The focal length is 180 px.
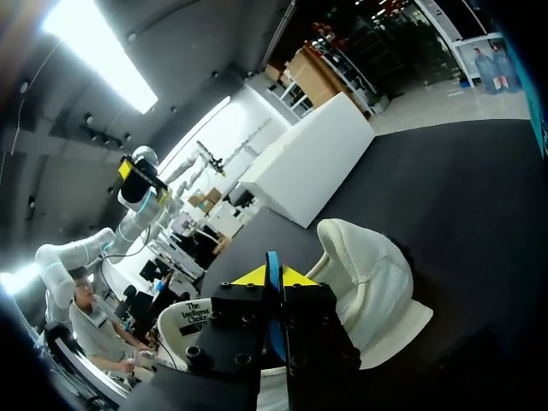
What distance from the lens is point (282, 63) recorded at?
366.5 cm

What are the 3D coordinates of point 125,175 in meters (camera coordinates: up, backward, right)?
(0.048, -0.247, -0.275)

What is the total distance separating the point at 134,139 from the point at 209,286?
436.3cm

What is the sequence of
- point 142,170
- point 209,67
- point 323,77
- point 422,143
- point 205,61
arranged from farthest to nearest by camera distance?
point 209,67, point 205,61, point 323,77, point 142,170, point 422,143

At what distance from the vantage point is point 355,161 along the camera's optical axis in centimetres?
38.0

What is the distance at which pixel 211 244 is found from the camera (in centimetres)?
409.6

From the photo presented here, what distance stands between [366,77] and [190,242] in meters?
5.080

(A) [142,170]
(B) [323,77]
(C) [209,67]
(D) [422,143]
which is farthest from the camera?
(C) [209,67]

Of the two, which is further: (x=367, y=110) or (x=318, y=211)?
(x=367, y=110)

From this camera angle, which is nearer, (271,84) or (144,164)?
(144,164)

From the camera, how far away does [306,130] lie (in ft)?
1.088

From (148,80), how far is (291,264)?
372.1 centimetres

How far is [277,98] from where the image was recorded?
4.410m

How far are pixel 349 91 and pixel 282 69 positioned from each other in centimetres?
207.2

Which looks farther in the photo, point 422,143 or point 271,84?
point 271,84

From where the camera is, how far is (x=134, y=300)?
5.371 ft

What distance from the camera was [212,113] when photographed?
4130 millimetres

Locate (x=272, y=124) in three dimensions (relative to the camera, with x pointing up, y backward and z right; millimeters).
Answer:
(2064, -4533, -73)

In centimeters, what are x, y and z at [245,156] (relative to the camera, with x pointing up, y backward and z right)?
(106.3, -408.3, -69.8)

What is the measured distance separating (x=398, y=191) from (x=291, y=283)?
0.230 m

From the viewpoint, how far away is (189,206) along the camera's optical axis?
4083 mm

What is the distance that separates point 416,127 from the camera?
1437 mm

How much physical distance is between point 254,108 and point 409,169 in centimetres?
491.0
